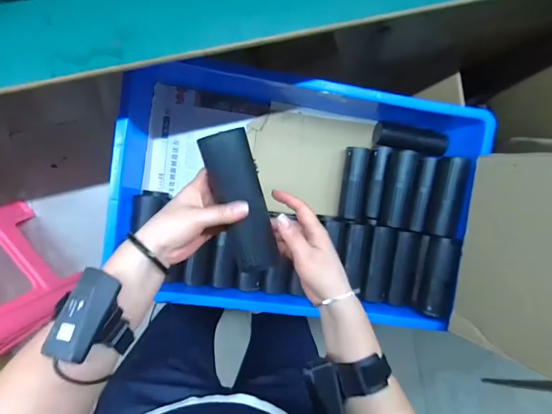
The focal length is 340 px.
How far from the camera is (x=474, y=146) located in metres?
0.702

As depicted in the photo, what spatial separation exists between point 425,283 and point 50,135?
3.887ft

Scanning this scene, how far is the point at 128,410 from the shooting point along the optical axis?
443 millimetres

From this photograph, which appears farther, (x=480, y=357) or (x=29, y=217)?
(x=480, y=357)

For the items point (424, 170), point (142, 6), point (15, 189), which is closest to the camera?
point (142, 6)

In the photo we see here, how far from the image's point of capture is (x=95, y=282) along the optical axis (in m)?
0.282

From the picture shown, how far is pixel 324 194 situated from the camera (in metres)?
0.818

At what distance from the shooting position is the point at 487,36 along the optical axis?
1.081 metres

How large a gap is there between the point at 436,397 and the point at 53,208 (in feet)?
5.368

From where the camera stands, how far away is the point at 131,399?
0.457 metres

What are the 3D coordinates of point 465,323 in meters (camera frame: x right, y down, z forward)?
(0.357, 0.221, 0.640)

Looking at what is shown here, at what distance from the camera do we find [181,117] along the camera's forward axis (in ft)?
2.515

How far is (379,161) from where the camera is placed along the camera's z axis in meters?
0.760

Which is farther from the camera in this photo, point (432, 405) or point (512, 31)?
point (432, 405)

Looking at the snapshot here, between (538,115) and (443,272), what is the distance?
63.8cm

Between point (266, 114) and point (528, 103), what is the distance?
0.809m

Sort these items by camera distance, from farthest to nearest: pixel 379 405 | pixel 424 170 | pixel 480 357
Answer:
pixel 480 357 → pixel 424 170 → pixel 379 405

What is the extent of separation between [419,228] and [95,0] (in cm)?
69.6

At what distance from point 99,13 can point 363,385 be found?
1.740ft

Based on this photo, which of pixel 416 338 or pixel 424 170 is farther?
pixel 416 338

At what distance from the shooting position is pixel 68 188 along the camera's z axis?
1.171 m

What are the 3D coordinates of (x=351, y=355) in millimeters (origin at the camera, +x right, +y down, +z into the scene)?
(82, 162, 370)

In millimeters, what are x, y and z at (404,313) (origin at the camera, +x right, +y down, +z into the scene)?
(278, 231, 737)
